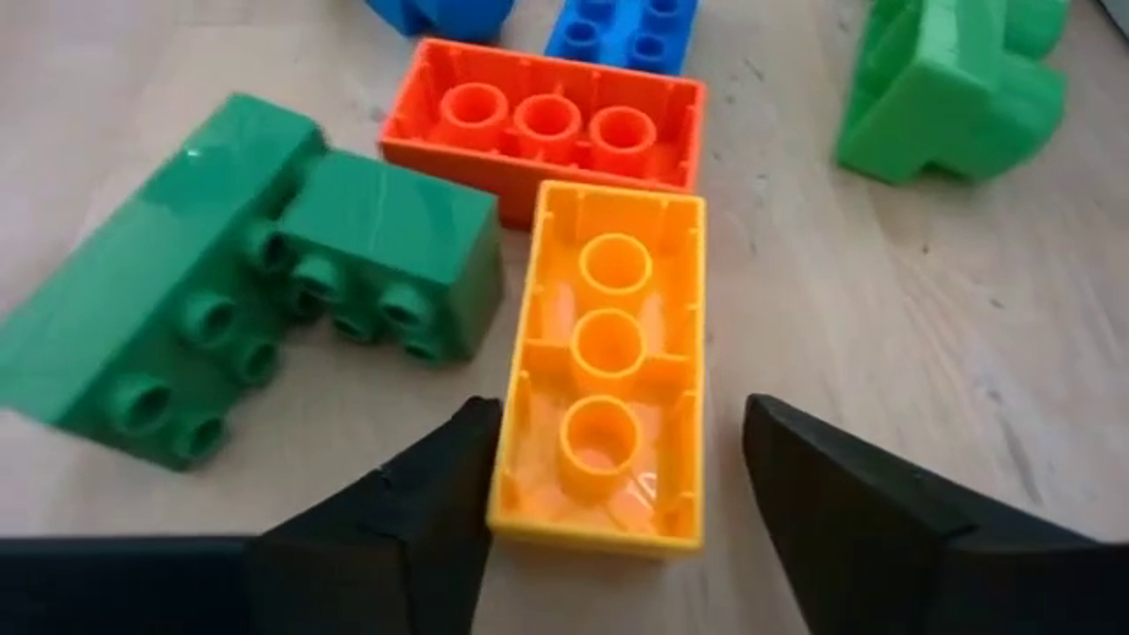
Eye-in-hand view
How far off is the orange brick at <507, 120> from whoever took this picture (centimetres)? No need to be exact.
Approx. 12 cm.
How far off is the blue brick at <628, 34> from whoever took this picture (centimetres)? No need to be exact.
Approx. 14 cm.
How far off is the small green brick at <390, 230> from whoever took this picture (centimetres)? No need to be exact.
Approx. 10 cm.
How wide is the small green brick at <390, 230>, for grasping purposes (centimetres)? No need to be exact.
Approx. 4 cm.
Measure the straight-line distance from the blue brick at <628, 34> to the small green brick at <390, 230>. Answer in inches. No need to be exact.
Approx. 3 in.
